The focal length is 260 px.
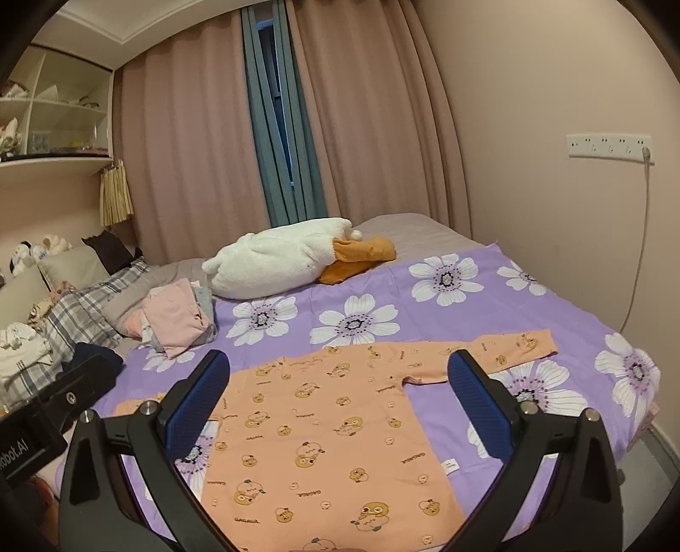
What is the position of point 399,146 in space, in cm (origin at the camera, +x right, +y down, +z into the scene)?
(35.6, -78.7, 139.6)

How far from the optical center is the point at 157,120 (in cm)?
120.0

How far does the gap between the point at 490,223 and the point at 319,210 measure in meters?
1.042

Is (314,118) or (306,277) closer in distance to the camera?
(306,277)

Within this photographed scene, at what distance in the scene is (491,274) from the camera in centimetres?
73.2

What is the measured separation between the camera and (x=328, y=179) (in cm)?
142.6

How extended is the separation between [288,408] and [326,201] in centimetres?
125.6

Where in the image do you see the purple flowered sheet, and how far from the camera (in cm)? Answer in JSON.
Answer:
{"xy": [383, 297], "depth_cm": 75.8}

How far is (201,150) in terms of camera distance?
1.332 meters

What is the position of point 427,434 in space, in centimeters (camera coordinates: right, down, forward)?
(12.7, 23.0, 31.6)

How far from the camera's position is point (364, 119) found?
4.373ft

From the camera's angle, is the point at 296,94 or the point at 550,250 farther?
the point at 296,94

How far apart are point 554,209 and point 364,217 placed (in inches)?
41.81

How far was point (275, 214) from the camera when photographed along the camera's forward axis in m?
1.483

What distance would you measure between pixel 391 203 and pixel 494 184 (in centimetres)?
63.4

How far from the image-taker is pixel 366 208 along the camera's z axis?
4.953ft

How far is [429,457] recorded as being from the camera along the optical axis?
0.892 feet
